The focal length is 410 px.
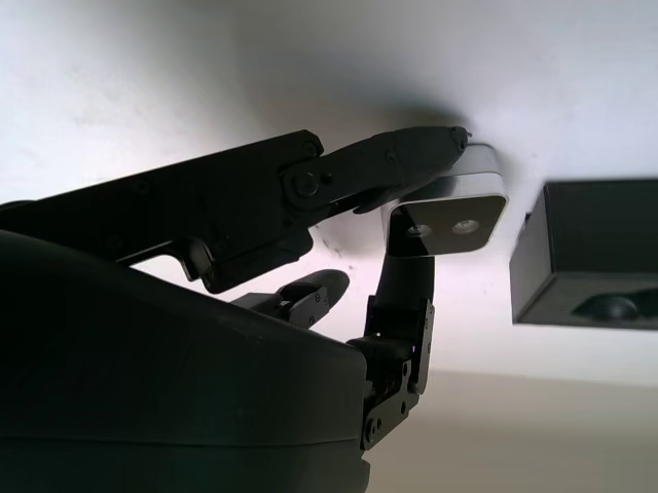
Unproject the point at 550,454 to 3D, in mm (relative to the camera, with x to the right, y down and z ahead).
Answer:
(461, 449, 867)

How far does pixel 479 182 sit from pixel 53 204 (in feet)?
0.374

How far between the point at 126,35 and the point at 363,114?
7.7cm

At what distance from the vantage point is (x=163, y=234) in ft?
0.245

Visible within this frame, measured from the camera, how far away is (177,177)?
76 mm

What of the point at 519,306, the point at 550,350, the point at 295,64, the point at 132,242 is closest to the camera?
the point at 132,242

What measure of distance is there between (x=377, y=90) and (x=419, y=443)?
34.89 inches

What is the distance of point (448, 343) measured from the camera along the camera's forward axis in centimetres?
48.1

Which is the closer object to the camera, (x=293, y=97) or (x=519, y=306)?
(x=293, y=97)

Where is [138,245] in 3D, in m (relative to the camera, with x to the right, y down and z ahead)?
(-0.036, 0.000, 0.072)

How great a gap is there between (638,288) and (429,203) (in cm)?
9.0

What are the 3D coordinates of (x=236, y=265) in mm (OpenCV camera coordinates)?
(-21, 4, 84)

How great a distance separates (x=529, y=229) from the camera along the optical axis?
0.603 feet

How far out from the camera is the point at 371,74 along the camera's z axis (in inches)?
4.88

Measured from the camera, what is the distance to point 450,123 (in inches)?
5.45

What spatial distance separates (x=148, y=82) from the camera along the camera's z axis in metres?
0.136

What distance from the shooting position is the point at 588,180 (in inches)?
6.23

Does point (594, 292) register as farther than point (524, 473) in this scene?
No

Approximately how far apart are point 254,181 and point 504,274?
0.216 m

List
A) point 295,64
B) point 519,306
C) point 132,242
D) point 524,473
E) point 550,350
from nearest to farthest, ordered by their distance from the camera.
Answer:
point 132,242, point 295,64, point 519,306, point 550,350, point 524,473

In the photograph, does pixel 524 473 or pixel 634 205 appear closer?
pixel 634 205

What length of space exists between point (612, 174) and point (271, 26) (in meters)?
0.135

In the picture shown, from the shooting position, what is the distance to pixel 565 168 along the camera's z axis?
6.04 inches
